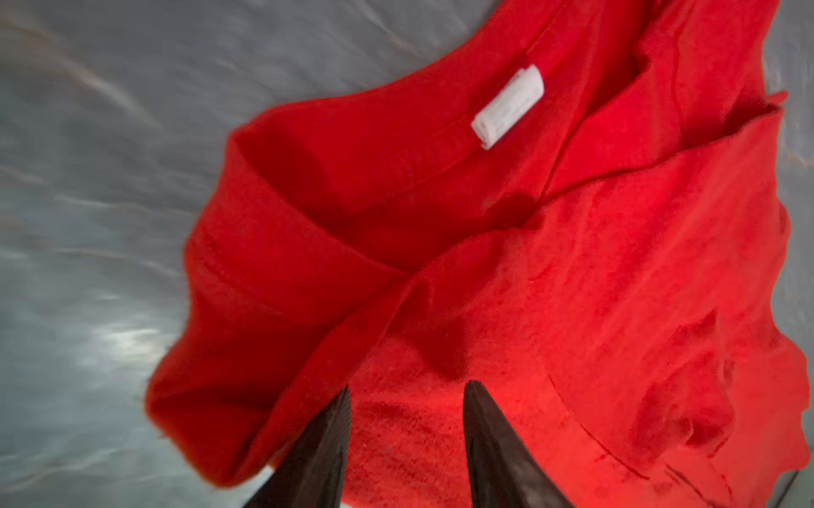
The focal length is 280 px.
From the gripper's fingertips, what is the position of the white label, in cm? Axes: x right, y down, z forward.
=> (4.0, -9.8, 0.0)
